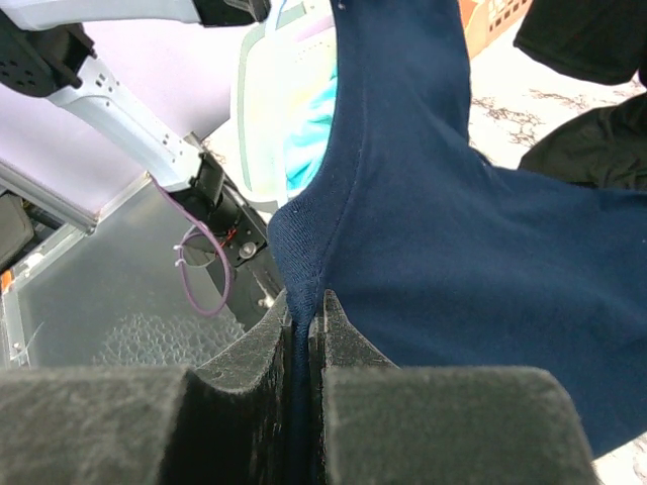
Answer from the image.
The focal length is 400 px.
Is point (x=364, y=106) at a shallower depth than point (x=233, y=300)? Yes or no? Yes
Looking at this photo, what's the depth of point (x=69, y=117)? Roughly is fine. Roughly 29 in
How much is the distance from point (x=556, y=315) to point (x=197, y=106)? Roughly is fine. Roughly 32 in
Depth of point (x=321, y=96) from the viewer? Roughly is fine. Roughly 26 in
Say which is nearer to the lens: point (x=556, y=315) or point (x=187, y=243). Point (x=556, y=315)
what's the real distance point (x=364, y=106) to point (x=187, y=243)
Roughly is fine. Roughly 24 in
